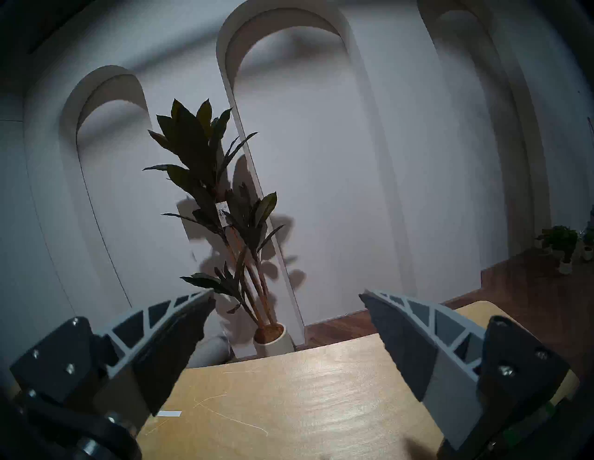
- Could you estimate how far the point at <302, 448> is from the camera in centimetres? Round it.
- 20 centimeters
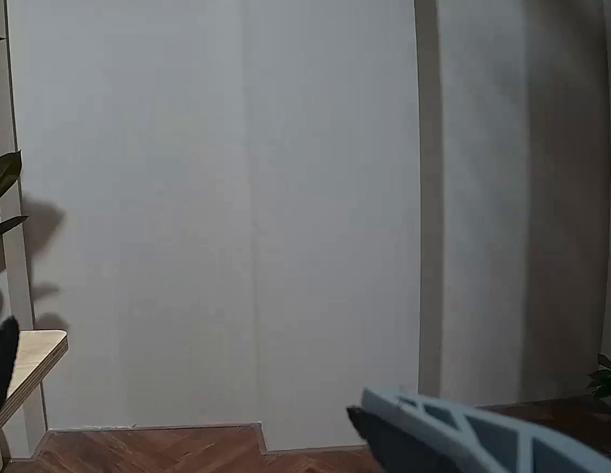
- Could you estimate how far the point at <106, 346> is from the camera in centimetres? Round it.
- 177 centimeters
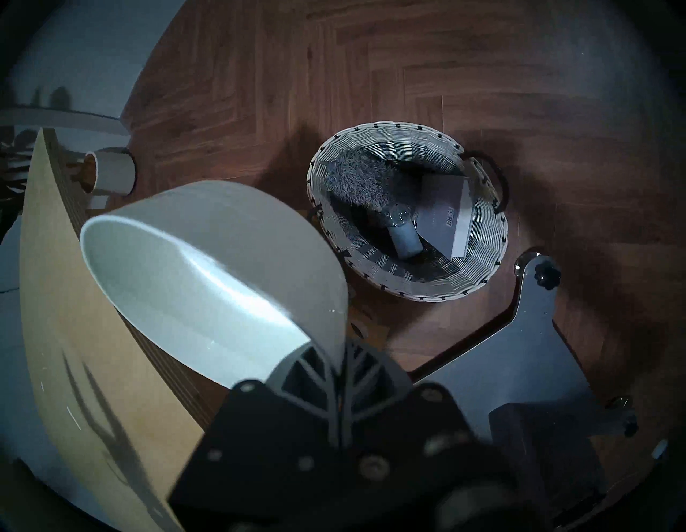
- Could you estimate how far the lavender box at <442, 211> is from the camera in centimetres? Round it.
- 55 centimeters
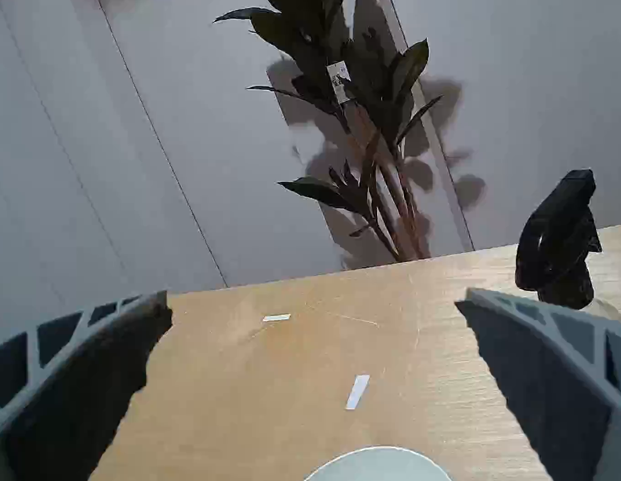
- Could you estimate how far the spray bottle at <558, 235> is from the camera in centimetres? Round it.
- 23 centimeters
